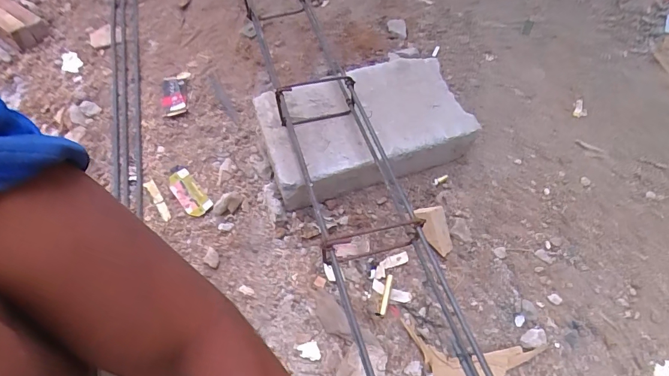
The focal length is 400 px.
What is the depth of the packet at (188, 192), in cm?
66.9
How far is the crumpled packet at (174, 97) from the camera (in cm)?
79.2
